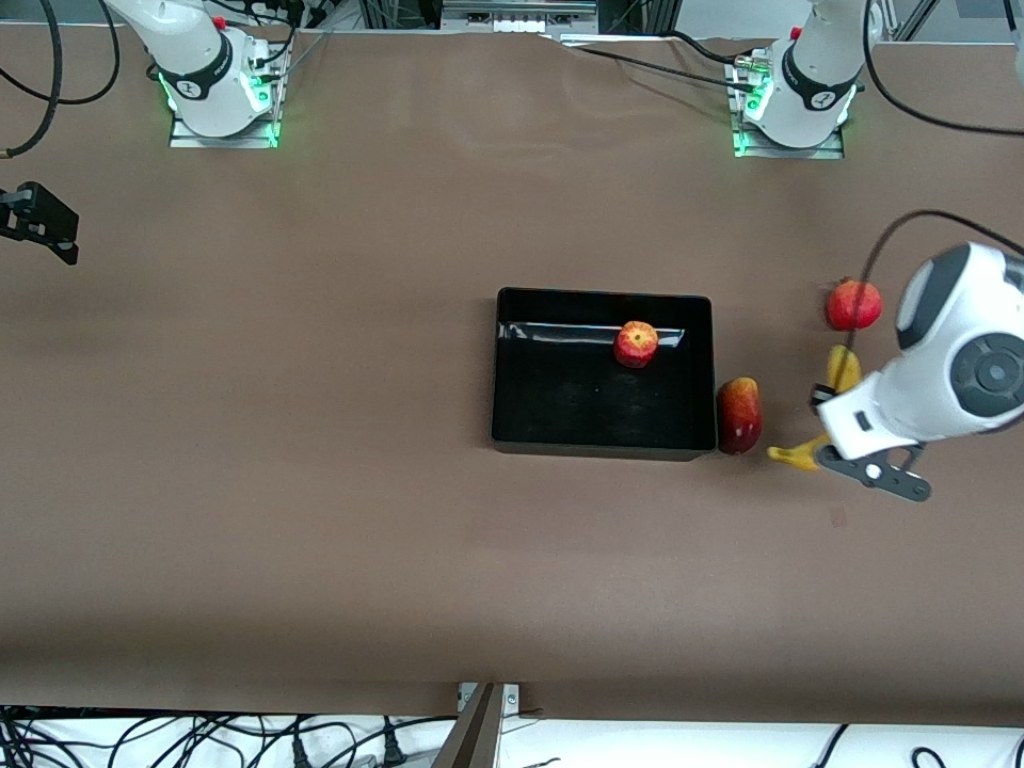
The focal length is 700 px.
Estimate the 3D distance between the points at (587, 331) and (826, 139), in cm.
58.3
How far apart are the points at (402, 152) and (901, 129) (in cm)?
90.9
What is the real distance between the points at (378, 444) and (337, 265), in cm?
32.5
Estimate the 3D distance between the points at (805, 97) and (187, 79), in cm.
102.6
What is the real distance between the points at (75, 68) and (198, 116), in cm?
30.8
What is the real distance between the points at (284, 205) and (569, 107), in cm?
53.9
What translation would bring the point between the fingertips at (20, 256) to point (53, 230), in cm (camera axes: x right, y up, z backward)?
6.9, 1.3, 5.7
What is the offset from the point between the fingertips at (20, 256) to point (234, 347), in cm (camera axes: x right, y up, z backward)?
4.0, -6.6, -44.4
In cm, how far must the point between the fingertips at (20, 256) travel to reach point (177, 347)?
45.2
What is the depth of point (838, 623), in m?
0.996
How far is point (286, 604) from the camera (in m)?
1.002
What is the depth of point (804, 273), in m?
1.170
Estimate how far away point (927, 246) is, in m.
1.189
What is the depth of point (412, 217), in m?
1.213
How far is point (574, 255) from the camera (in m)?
1.185
